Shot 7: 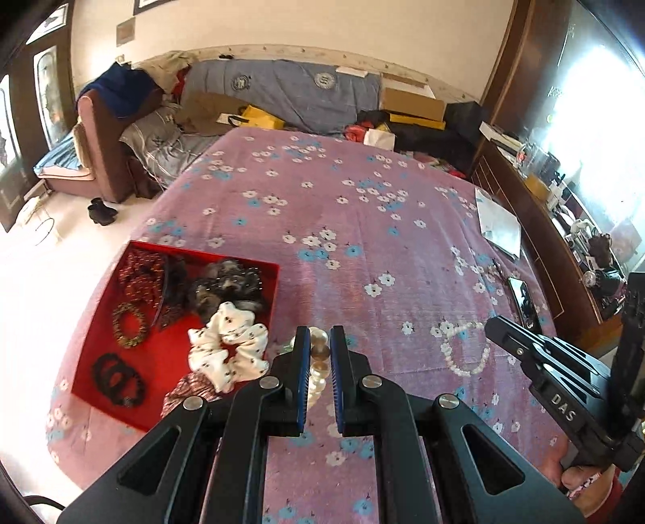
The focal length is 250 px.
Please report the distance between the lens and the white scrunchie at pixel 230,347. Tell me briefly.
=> 9.5 inches, roughly.
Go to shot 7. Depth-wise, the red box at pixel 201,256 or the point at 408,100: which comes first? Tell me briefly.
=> That would be the red box at pixel 201,256.
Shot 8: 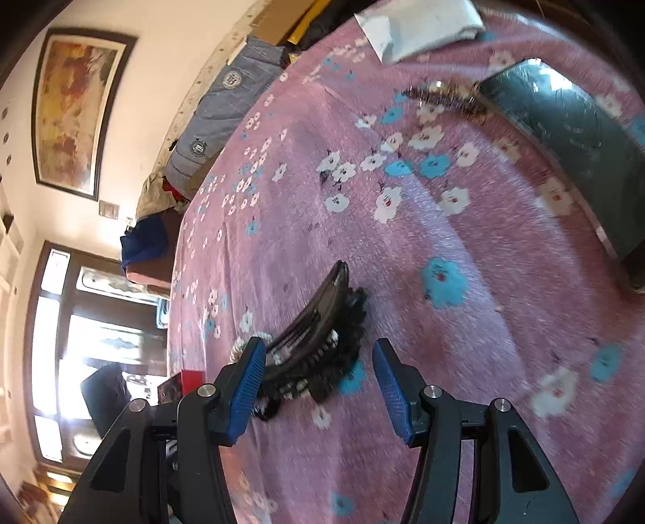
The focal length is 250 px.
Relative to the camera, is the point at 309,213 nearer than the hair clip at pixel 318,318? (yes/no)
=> No.
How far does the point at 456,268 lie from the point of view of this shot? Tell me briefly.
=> That's 4.6 inches.
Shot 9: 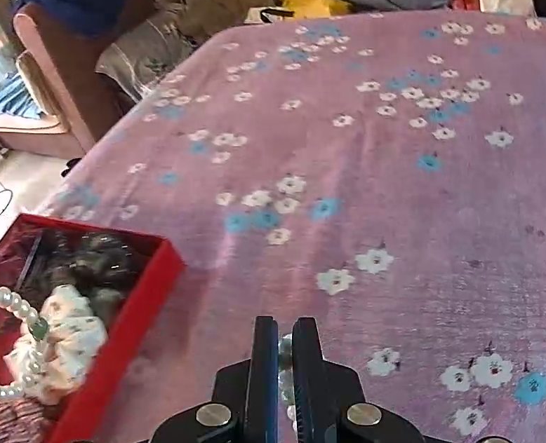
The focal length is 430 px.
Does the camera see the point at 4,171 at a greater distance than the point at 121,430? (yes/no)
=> Yes.
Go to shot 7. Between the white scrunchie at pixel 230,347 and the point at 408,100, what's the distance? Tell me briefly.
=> I get 52.9 inches.
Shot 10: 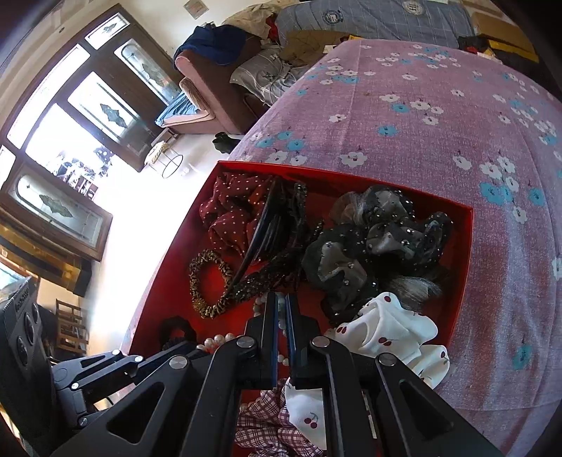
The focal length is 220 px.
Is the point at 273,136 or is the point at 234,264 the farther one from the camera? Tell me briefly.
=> The point at 273,136 is more distant.
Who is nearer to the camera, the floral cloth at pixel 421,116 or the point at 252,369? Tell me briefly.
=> The closer one is the point at 252,369.
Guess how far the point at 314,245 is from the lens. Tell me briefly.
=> Approximately 4.9 inches.
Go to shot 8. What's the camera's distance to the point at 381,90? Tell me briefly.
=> Estimated at 7.1 inches.
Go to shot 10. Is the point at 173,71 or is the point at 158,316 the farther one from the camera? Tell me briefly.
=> The point at 173,71 lies farther out.
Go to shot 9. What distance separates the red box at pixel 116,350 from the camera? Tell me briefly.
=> Maybe 11.8 inches.
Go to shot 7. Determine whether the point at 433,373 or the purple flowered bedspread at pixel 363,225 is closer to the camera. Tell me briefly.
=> The closer one is the point at 433,373.
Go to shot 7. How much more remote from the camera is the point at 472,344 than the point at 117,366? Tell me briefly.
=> Just about 4.6 inches.
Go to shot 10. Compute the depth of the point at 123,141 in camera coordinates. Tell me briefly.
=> About 91.4 inches from the camera.
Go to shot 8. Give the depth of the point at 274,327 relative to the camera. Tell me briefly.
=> 8.8 inches.
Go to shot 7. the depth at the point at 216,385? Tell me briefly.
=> The depth is 7.8 inches.
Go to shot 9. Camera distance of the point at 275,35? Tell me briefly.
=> Maybe 26.6 inches.
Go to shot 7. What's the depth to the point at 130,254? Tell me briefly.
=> Looks like 10.7 inches.
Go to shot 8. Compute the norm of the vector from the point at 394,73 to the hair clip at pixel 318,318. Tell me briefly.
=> I get 9.5 inches.
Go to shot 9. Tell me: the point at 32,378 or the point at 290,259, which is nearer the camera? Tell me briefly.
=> Looks like the point at 32,378.
